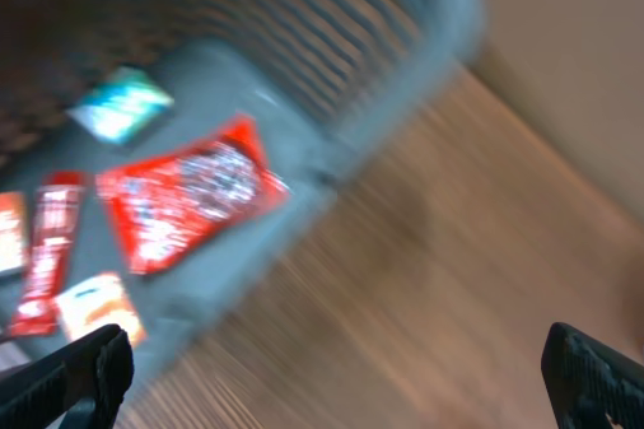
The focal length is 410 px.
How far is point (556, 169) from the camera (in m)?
0.564
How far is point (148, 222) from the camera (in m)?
0.401
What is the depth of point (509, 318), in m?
0.491
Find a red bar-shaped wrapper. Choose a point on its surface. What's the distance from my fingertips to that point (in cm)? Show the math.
Where the fingertips would meet: at (333, 347), depth: about 9.5 cm
Red bar-shaped wrapper: at (61, 194), depth: about 40.2 cm
Ahead = object depth - fingertip depth = 40.2 - 9.5 = 30.7 cm
Right of the fingertips: about -27.0 cm
Down from the fingertips: about -4.0 cm
Distance = sqrt(ahead^2 + right^2 + down^2) = sqrt(30.7^2 + (-27.0)^2 + (-4.0)^2) = 41.1 cm
